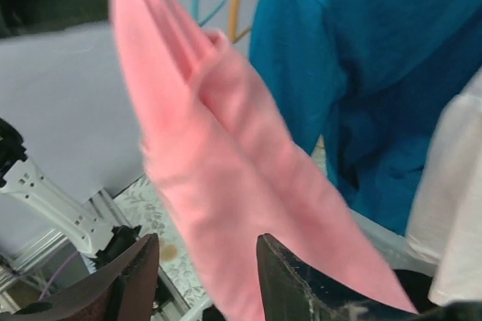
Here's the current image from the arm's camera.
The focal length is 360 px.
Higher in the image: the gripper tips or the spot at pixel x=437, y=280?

the gripper tips

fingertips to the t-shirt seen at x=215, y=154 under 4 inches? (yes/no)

yes

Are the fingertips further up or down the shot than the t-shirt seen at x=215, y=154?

down

